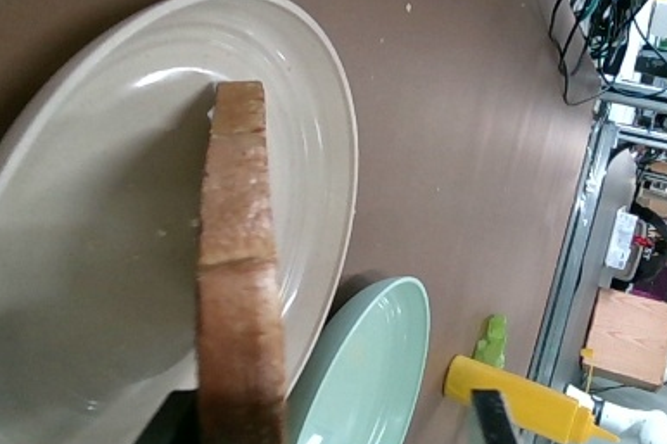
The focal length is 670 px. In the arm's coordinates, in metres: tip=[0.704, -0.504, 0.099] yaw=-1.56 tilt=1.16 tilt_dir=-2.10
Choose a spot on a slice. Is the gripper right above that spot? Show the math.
Slice: at (241, 332)
Spot straight below the gripper: (58, 298)
Offset right in the image ≈ -0.014 m, ignoring height (the point only appears right of the landing spot because of the viewpoint)
Offset up in the image ≈ 0.038 m, ignoring height (the point only appears below the landing spot because of the viewpoint)
Image right, in the arm's axes = (cos(yaw), sin(yaw)) = (cos(-1.56), sin(-1.56)) = (0.011, -1.000)
Image up, in the arm's axes = (-sin(yaw), cos(yaw)) = (1.000, 0.011)
Move = offset right × image right + offset up × image up = -0.014 × (0.011, -1.000) + 0.038 × (1.000, 0.011) = (0.038, 0.014) m
New position = tip + move = (0.704, -0.504) + (0.038, 0.014) = (0.742, -0.490) m
Length of the move = √(0.038² + 0.014²) = 0.040 m
Lined up (within 0.02 m)? 0.040 ≥ 0.02, so no
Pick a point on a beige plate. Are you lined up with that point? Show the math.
Beige plate: at (64, 313)
Spot straight below the gripper: (58, 298)
Offset right in the image ≈ 0.000 m
Offset up in the image ≈ -0.006 m
Image right, in the arm's axes = (cos(yaw), sin(yaw)) = (cos(-1.56), sin(-1.56)) = (0.011, -1.000)
Image up, in the arm's axes = (-sin(yaw), cos(yaw)) = (1.000, 0.011)
Move = offset right × image right + offset up × image up = 0.000 × (0.011, -1.000) + (-0.006) × (1.000, 0.011) = (-0.006, 0.000) m
New position = tip + move = (0.704, -0.504) + (-0.006, 0.000) = (0.698, -0.504) m
Length of the move = √((-0.006)² + 0.000²) = 0.006 m
Lined up (within 0.02 m)? 0.006 < 0.02, so yes
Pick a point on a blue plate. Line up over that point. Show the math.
Blue plate: at (351, 401)
Spot straight below the gripper: (58, 298)
Offset right in the image ≈ 0.164 m
Offset up in the image ≈ -0.242 m
Image right, in the arm's axes = (cos(yaw), sin(yaw)) = (cos(-1.56), sin(-1.56)) = (0.011, -1.000)
Image up, in the arm's axes = (-sin(yaw), cos(yaw)) = (1.000, 0.011)
Move = offset right × image right + offset up × image up = 0.164 × (0.011, -1.000) + (-0.242) × (1.000, 0.011) = (-0.240, -0.167) m
New position = tip + move = (0.704, -0.504) + (-0.240, -0.167) = (0.464, -0.671) m
Length of the move = √((-0.240)² + (-0.167)²) = 0.292 m
Lined up before the move (within 0.02 m)? 0.292 ≥ 0.02, so no
